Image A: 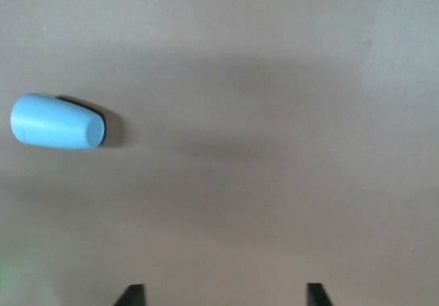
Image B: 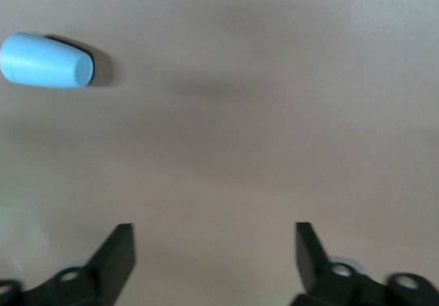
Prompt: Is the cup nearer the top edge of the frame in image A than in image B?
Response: no

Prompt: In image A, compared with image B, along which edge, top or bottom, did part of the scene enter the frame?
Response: top

